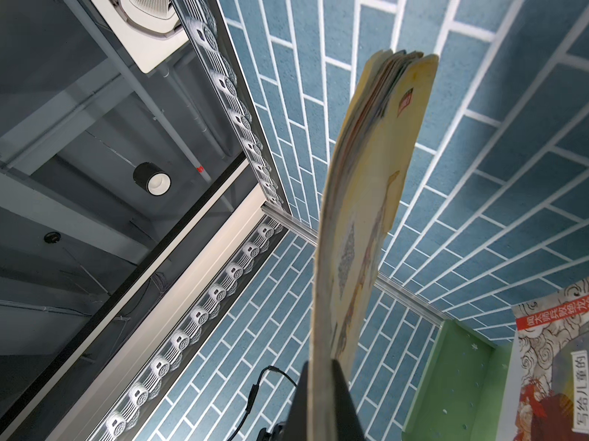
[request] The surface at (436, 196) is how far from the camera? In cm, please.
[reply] approx. 34 cm
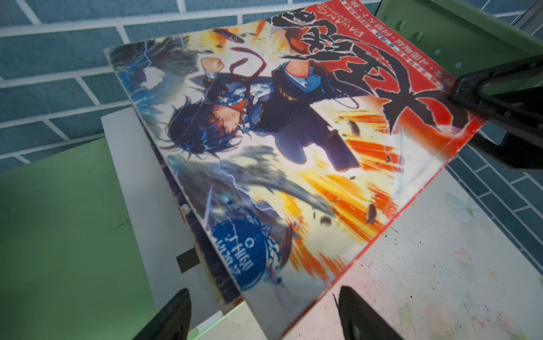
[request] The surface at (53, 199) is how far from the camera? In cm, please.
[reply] approx. 16 cm
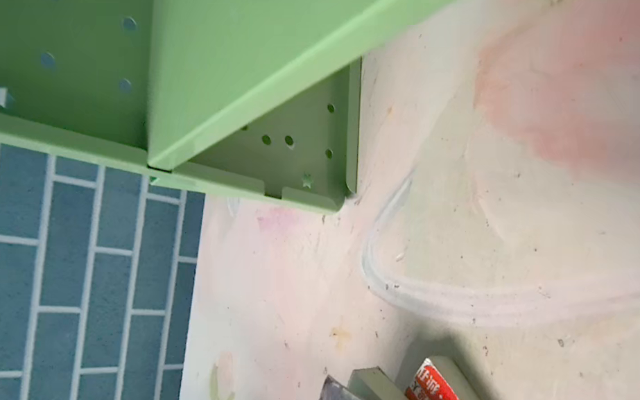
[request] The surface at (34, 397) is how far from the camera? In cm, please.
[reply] approx. 55 cm
